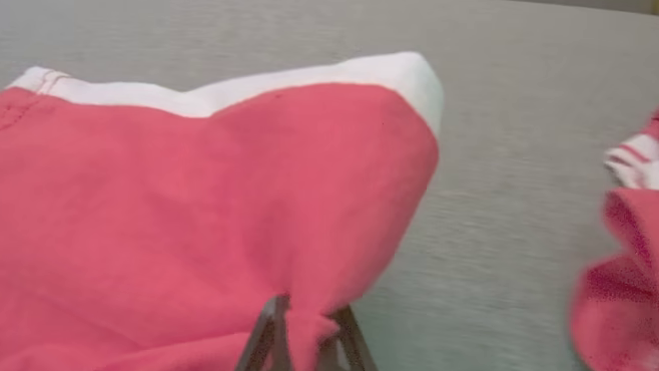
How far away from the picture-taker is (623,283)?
0.161 meters

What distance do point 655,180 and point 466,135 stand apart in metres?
0.073

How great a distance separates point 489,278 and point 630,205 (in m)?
0.048

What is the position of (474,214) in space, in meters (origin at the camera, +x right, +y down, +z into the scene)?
(0.055, 0.011, 0.193)

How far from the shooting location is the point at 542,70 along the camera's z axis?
263 millimetres

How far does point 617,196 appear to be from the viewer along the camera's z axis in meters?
0.164

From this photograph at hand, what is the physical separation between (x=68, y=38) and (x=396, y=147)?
224mm

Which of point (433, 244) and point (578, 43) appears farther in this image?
point (578, 43)

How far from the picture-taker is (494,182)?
205 millimetres

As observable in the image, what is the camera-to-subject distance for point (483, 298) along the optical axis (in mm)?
169

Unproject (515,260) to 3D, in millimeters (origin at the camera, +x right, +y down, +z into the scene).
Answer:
(67, 27, 181)

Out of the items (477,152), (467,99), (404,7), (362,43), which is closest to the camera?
(477,152)

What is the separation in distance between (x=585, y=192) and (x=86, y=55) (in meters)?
0.237

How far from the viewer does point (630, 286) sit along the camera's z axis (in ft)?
0.527

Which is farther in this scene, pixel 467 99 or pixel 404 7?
pixel 404 7

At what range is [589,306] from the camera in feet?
0.525

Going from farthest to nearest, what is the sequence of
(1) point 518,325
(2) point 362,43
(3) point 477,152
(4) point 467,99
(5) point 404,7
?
(5) point 404,7
(2) point 362,43
(4) point 467,99
(3) point 477,152
(1) point 518,325

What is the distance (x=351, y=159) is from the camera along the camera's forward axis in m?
0.111

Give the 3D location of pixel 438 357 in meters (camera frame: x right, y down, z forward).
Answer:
(0.035, 0.055, 0.154)

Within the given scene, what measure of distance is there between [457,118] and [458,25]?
88mm

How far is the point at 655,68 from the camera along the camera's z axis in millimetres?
277

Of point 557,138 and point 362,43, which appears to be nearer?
point 557,138
